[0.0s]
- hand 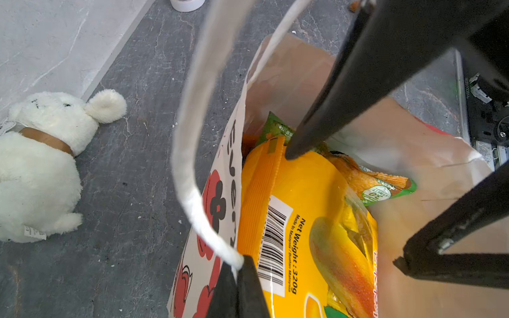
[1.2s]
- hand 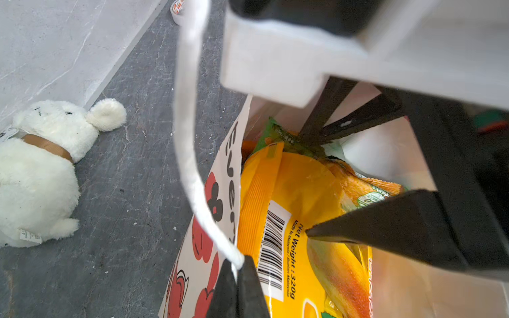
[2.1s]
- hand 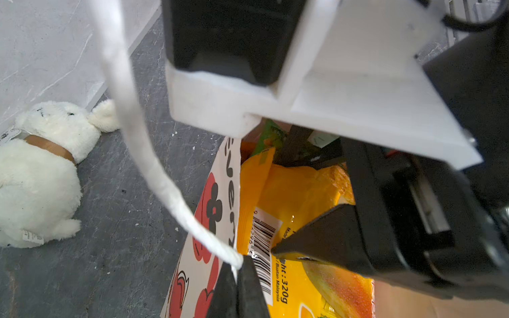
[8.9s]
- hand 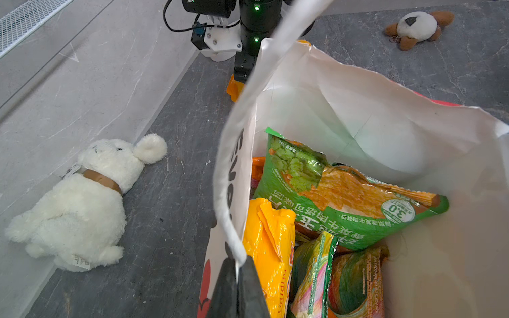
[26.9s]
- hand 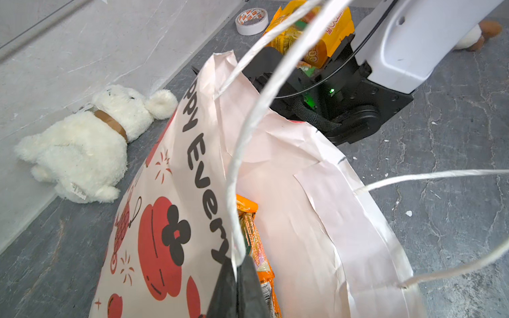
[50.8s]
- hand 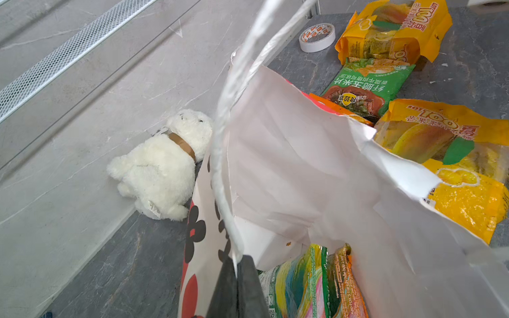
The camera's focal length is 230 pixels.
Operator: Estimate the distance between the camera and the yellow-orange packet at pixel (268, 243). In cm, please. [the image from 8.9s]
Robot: about 17.2 cm
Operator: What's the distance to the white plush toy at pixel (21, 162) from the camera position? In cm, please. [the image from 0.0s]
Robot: about 30.0 cm
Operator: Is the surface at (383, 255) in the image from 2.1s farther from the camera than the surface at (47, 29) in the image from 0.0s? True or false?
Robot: false
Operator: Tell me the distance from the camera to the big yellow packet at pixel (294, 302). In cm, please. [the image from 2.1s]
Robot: about 14.3 cm
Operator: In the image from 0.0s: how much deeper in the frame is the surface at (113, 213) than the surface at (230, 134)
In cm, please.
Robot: about 26.1 cm
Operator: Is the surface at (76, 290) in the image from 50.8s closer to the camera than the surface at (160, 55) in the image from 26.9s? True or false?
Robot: true
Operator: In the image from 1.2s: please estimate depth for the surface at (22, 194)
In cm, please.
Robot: about 29.3 cm
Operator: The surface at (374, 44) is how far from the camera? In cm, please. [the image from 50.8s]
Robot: about 44.7 cm
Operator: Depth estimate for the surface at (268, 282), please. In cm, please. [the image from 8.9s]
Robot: about 16.1 cm
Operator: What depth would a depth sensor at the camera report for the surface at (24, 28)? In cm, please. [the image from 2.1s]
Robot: about 34.4 cm
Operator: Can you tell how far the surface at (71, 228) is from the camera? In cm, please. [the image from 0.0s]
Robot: about 33.9 cm
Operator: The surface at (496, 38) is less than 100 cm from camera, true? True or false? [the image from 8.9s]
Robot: true
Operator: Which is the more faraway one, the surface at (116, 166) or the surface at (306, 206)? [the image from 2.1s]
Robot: the surface at (116, 166)
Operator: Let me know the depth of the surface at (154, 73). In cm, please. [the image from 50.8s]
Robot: about 46.1 cm
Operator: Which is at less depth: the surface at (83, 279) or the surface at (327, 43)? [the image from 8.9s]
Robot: the surface at (83, 279)
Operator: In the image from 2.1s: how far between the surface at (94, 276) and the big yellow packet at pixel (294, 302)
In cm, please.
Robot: about 34.2 cm
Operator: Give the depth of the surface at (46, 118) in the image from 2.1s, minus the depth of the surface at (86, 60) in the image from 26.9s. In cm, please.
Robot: -8.0 cm
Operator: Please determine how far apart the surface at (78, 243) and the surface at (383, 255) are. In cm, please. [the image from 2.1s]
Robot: about 44.2 cm
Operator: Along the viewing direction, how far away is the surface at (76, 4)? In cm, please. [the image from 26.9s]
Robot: about 37.5 cm
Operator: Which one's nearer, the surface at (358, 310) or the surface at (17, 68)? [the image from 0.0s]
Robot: the surface at (358, 310)
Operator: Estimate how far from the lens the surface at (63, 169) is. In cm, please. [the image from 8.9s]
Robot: about 42.8 cm
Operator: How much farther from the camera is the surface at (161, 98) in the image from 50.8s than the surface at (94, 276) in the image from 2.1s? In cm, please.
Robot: 15.3 cm
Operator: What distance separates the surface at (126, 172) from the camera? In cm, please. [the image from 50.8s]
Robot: about 39.3 cm
